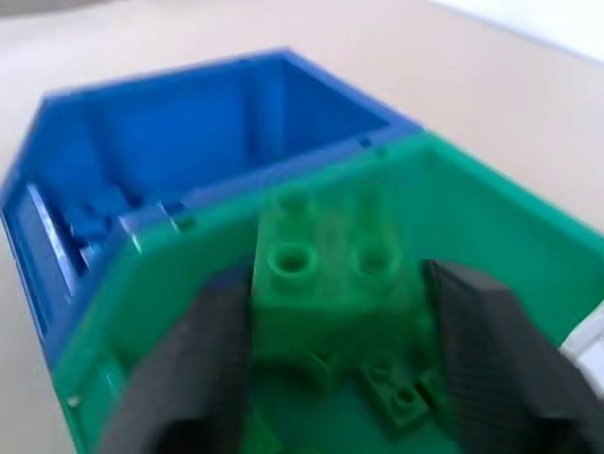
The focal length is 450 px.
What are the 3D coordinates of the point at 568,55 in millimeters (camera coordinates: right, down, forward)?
(312, -201, 517)

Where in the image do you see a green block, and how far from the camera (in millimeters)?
[329,261], 92 millimeters

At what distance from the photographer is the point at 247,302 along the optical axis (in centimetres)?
8.1

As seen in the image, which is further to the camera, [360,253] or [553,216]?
[553,216]

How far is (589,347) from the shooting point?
0.409 feet

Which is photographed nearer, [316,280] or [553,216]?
[316,280]

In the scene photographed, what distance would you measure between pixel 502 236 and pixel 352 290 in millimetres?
121

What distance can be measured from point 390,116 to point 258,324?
0.17 m

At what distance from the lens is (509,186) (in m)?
0.18

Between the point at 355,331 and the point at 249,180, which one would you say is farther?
the point at 249,180

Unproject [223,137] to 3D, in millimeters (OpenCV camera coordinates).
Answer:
(-49, -56, 284)

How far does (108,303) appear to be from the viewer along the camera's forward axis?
149 mm

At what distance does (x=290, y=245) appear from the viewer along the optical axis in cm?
9.3

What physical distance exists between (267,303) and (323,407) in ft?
0.38

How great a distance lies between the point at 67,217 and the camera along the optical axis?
0.23 meters

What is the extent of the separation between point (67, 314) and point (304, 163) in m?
0.11

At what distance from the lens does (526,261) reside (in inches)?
6.94

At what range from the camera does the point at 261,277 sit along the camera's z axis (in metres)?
0.09
